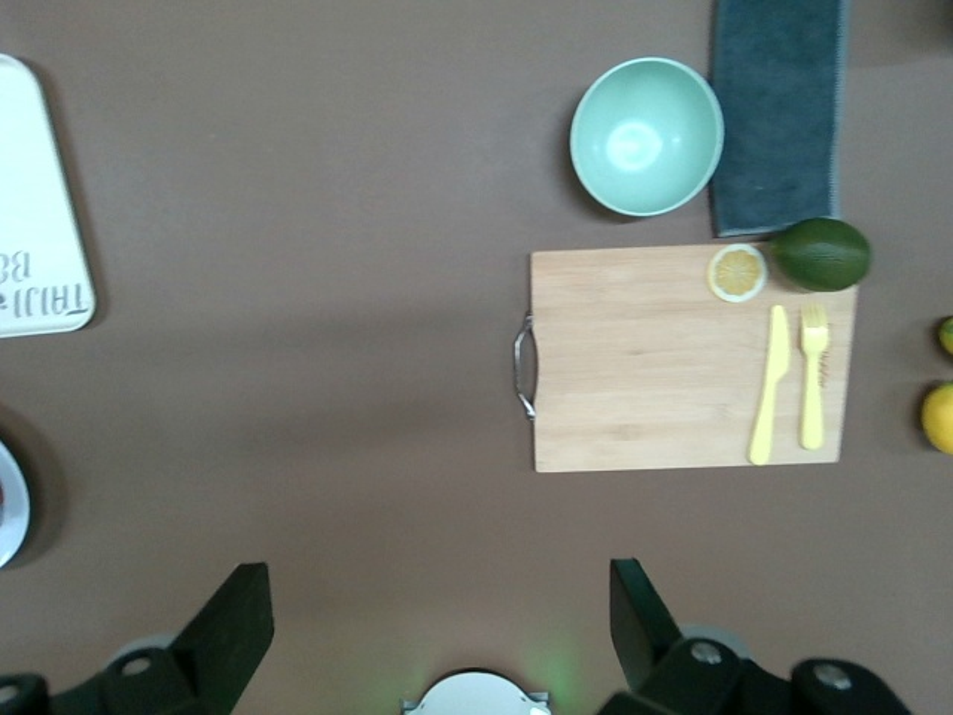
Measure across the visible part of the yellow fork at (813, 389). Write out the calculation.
True size ≈ 15.6 cm
Endpoints: (813, 449), (815, 304)
Size in pixels = √((815 − 813)² + (449 − 304)²) = 145 px
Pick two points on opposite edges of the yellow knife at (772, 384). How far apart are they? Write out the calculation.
True size ≈ 16.6 cm
Endpoints: (760, 463), (785, 310)
Size in pixels = √((785 − 760)² + (463 − 310)²) = 155 px
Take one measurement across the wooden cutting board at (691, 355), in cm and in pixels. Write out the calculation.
True size ≈ 32.4 cm
Endpoints: (538, 360), (849, 350)
Size in pixels = √((849 − 538)² + (360 − 350)²) = 311 px
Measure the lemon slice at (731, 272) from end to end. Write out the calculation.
True size ≈ 6.0 cm
Endpoints: (708, 272), (767, 272)
Size in pixels = 767 − 708 = 59 px
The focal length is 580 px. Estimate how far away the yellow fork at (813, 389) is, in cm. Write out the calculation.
Distance = focal length × true size ÷ size in pixels = 580 × 15.6 ÷ 145 = 62.4 cm
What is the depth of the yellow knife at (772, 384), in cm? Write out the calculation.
Distance = focal length × true size ÷ size in pixels = 580 × 16.6 ÷ 155 = 62.1 cm
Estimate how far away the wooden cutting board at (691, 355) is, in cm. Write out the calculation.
Distance = focal length × true size ÷ size in pixels = 580 × 32.4 ÷ 311 = 60.4 cm
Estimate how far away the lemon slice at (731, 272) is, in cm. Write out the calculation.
Distance = focal length × true size ÷ size in pixels = 580 × 6.0 ÷ 59 = 59.0 cm
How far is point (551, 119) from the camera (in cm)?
55.2
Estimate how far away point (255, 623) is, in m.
0.139
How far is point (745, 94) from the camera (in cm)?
54.2
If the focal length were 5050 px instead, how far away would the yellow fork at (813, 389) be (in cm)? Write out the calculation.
Distance = focal length × true size ÷ size in pixels = 5050 × 15.6 ÷ 145 = 543.3 cm
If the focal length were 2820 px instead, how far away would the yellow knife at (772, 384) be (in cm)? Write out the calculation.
Distance = focal length × true size ÷ size in pixels = 2820 × 16.6 ÷ 155 = 302.0 cm
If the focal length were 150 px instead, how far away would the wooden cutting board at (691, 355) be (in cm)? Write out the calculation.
Distance = focal length × true size ÷ size in pixels = 150 × 32.4 ÷ 311 = 15.6 cm
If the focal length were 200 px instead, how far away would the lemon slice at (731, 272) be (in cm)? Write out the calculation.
Distance = focal length × true size ÷ size in pixels = 200 × 6.0 ÷ 59 = 20.3 cm
